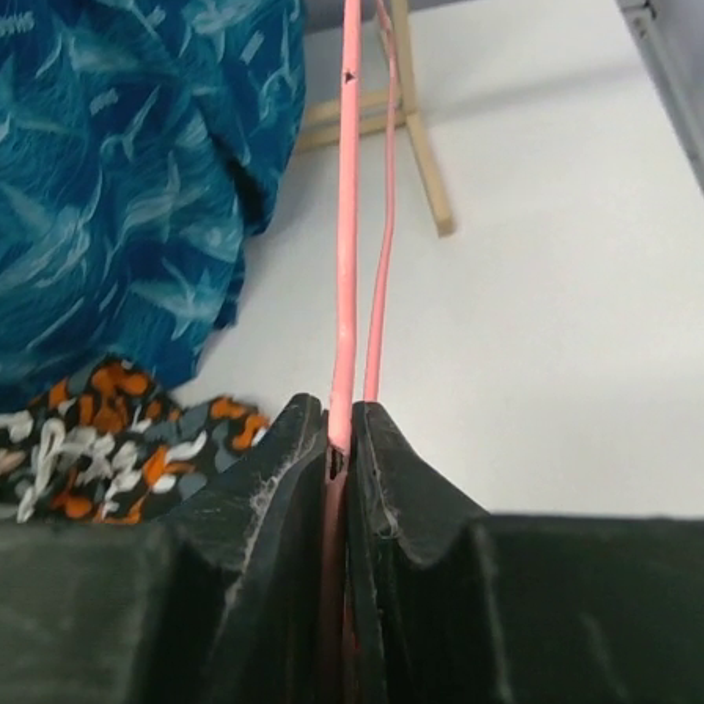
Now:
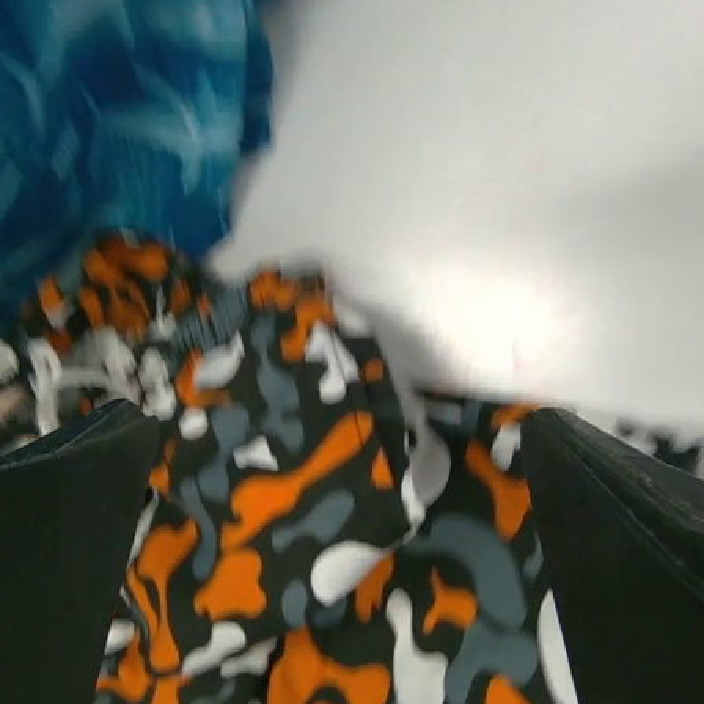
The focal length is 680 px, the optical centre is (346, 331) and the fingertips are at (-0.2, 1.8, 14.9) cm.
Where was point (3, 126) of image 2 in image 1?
[89, 272]
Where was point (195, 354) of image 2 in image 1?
[163, 447]
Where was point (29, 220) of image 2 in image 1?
[69, 337]
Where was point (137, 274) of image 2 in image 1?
[124, 390]
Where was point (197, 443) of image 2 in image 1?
[164, 495]
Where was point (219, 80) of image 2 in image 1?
[214, 277]
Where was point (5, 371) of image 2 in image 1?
[20, 437]
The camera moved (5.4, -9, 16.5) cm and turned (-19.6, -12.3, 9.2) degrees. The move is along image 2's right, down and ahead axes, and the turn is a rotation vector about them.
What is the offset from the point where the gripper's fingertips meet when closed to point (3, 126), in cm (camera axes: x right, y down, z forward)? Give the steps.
In image 1: (89, 272)
Lens distortion: small
Corrected for the turn = (89, 272) rotated by (19.6, 12.3, -9.2) degrees = (207, 65)
Disparity in x = 207 - 3 = 204 px
Pixels from centre = 207 - 346 = -139 px
Depth = (focal length × move right - pixels from centre × move ahead) / disparity = (680 × 5.4 - (-139) × 16.5) / 204 = (3672 - (-2293.5)) / 204 = 5965.5 / 204 = 29.2 cm
Right of the camera ≈ -14.9 cm
Down from the camera ≈ -8.9 cm
Offset = (right, down, depth) - fingertips = (-14.9, -8.9, 29.2) - (-0.2, 1.8, 14.9) = (-14.7, -10.7, 14.3) cm
Between the fingers? no
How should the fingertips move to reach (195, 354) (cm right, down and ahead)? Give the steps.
In image 1: (163, 447)
Lens distortion: small
Corrected for the turn = (163, 447) rotated by (19.6, 12.3, -9.2) degrees = (316, 228)
Disparity in y = 228 - 354 = -126 px
Pixels from centre = 228 - 331 = -103 px
Depth = (focal length × move down - pixels from centre × move ahead) / disparity = (680 × (-9) - (-103) × 16.5) / (-126) = (-6120 - (-1699.5)) / (-126) = -4420.5 / (-126) = 35.1 cm
Right of the camera = (x - centre x) × depth / focal length = (195 - 346) × 35.1 / 680 = -7.8 cm
Down from the camera = (y - centre y) × depth / focal length = (354 - 331) × 35.1 / 680 = 1.2 cm
Offset = (right, down, depth) - fingertips = (-7.8, 1.2, 35.1) - (-0.2, 1.8, 14.9) = (-7.6, -0.6, 20.2) cm
Between the fingers? no
